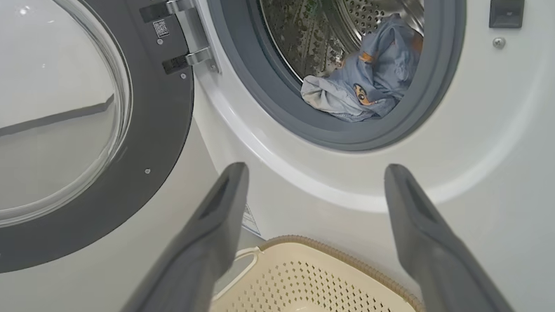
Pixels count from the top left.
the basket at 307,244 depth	537 millimetres
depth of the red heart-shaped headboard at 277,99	No red heart-shaped headboard in this image
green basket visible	NO
